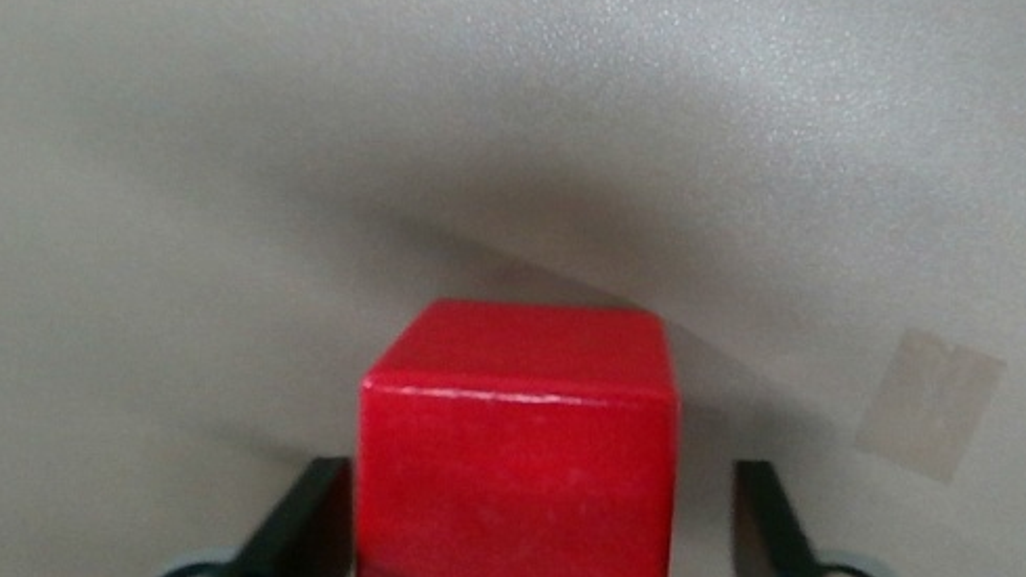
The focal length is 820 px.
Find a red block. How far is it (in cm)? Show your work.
Location: (515, 475)
Endpoints: (356, 480), (673, 497)
Size in pixels = √((673 − 356)² + (497 − 480)²) = 317 px
True size ≈ 4.7 cm
Distance from the camera = focal length × true size ÷ size in pixels = 820 × 4.7 ÷ 317 = 12.2 cm
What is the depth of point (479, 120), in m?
0.166
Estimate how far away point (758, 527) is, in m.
0.129
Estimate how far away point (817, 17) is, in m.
0.163
